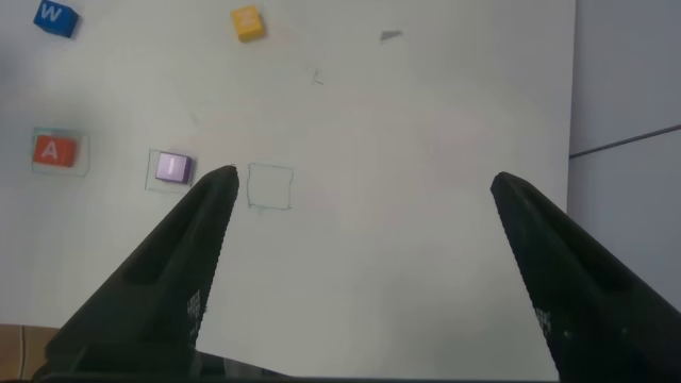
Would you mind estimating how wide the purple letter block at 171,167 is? 3.3 centimetres.
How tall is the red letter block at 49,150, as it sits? 1.6 centimetres.
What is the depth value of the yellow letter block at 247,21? 38.6 centimetres.
